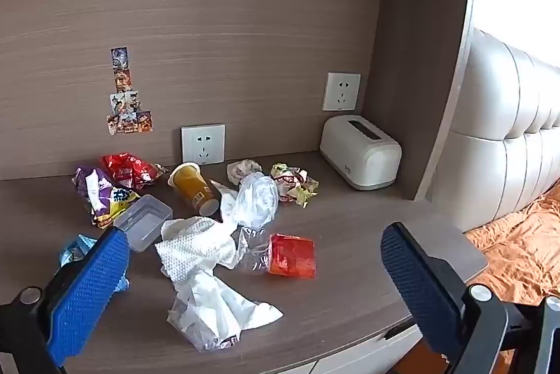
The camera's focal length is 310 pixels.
- When sorting by increasing size, is it an error if the red packet near [292, 257] comes earlier than the white toaster?
- no
- Measuring in pixels up from the bottom edge of the photo, is the white toaster at a greater height than the red packet near [292, 257]?
- yes
- If x-coordinates increased from the right edge toward the left edge, would the white toaster have a higher x-coordinate than the wall socket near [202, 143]?
- no
- Compared with the white toaster, is the red packet near [292, 257] the object that calls for a wider grip from the robot hand?
- no
- If a vertical line swept across the image from right to left, which would it hit last: the red packet near [292, 257] or the wall socket?
- the wall socket
- If an ultrasonic sensor beside the lens pinged both, which echo would return last: the red packet near [292, 257] or the white toaster?
- the white toaster
